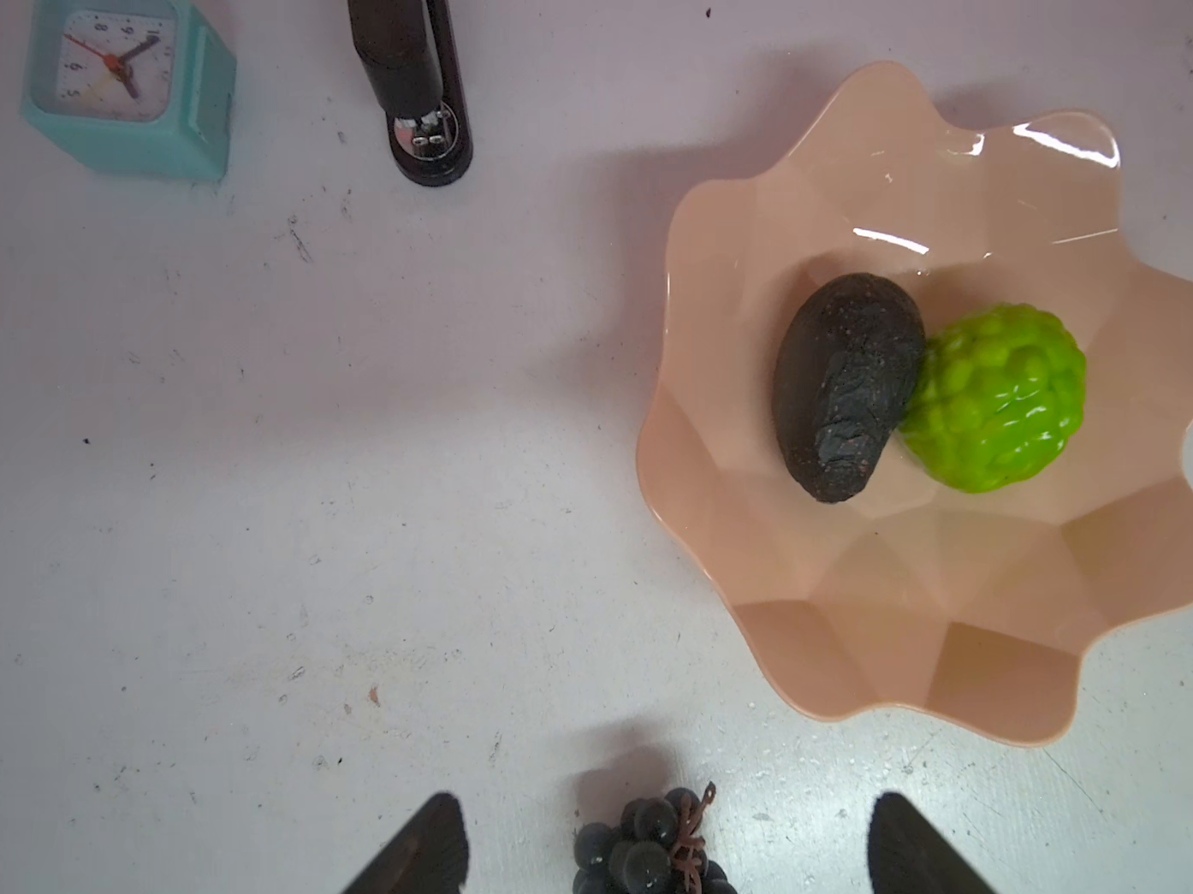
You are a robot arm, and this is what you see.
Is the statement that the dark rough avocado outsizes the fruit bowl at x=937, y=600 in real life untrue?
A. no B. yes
B. yes
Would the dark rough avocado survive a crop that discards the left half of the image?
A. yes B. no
A. yes
